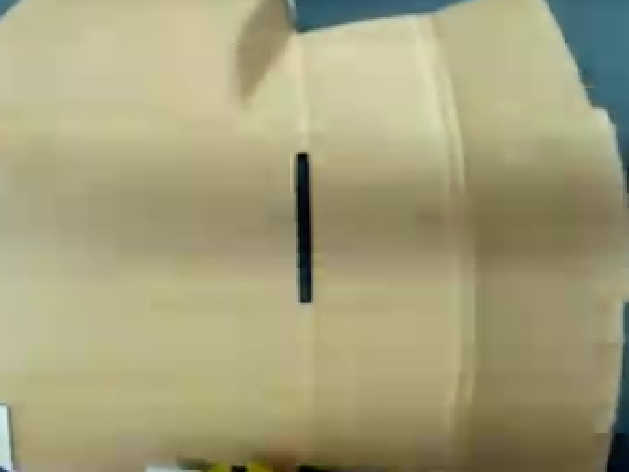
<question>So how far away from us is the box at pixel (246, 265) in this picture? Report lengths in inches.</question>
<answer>4.5 in</answer>
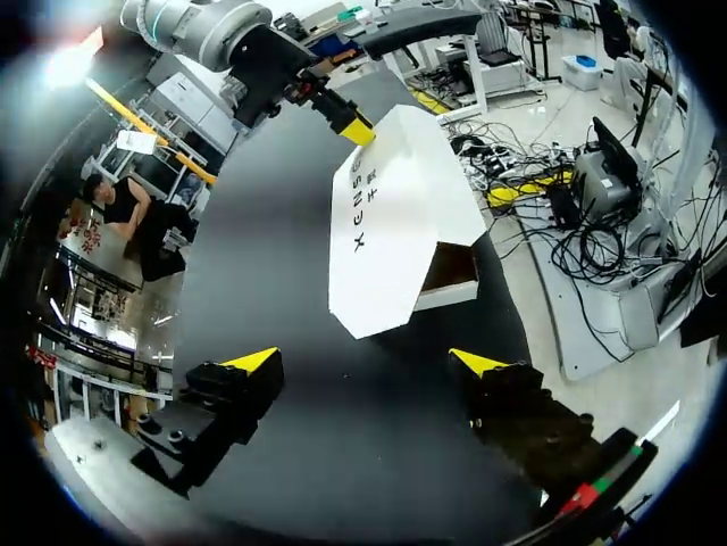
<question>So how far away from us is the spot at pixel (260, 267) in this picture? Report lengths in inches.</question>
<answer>14.6 in</answer>
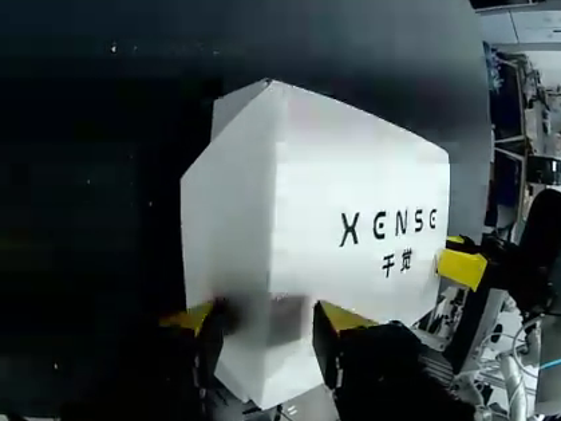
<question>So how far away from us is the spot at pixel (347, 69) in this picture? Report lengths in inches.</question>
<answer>7.0 in</answer>
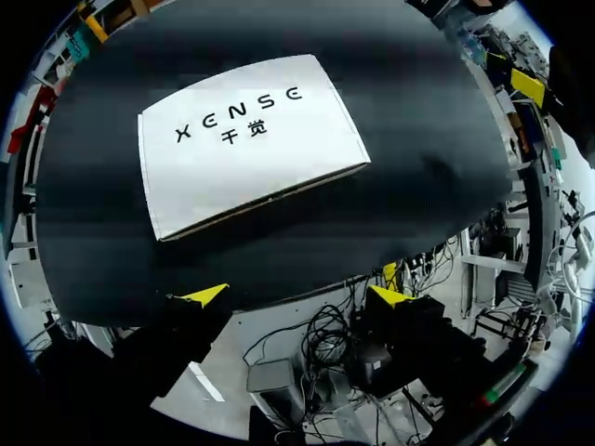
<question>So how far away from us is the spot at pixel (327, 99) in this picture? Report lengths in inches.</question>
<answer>6.2 in</answer>
